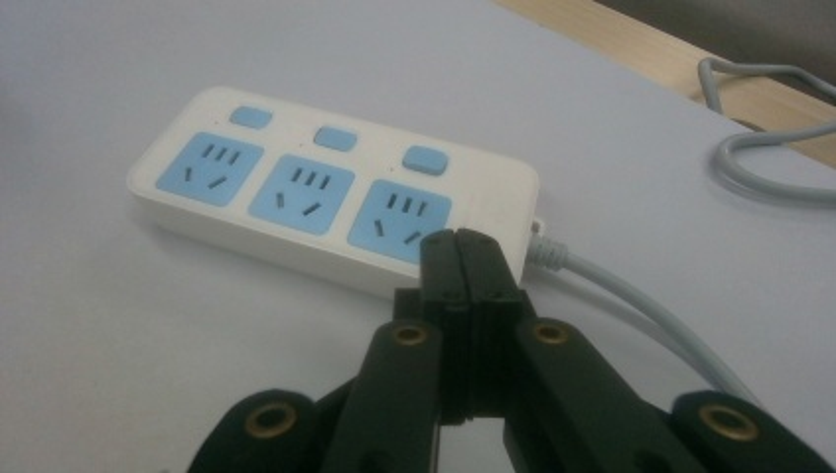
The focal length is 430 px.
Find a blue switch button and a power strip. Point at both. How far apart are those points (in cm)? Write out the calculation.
Blue switch button: at (424, 160), depth ≈ 18.5 cm
Power strip: at (302, 186), depth ≈ 17.7 cm
Gap across the image ≈ 5.2 cm
Depth gap = 18.5 - 17.7 = 0.8 cm
Straight-line distance = sqrt(gap across the image^2 + depth gap^2) = sqrt(5.2^2 + 0.8^2) = 5.3 cm
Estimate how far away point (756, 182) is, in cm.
22.2
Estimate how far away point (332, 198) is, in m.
0.17
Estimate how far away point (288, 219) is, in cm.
16.8
